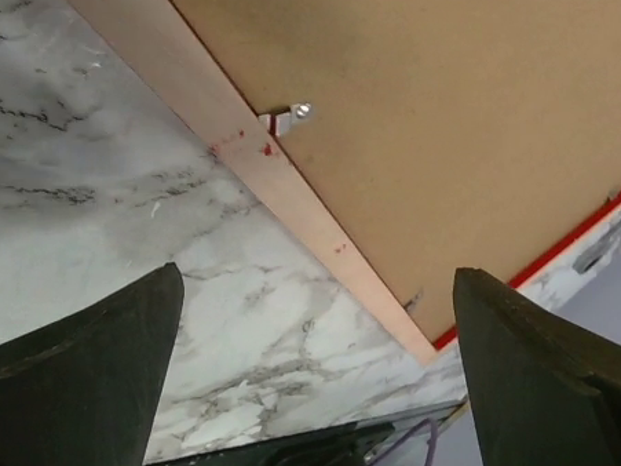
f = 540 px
the spot at (413, 184) z-depth = 23 centimetres.
the spot at (456, 75) camera distance = 19 centimetres.
camera distance the spot at (468, 461) minus the spot at (590, 113) = 46 centimetres.
nearer the camera, the spot at (503, 102) or the spot at (187, 15) = The spot at (187, 15).
lens-to-spot at (90, 55) distance = 13 centimetres.
Euclidean distance the spot at (413, 184) to the spot at (590, 113) = 12 centimetres.
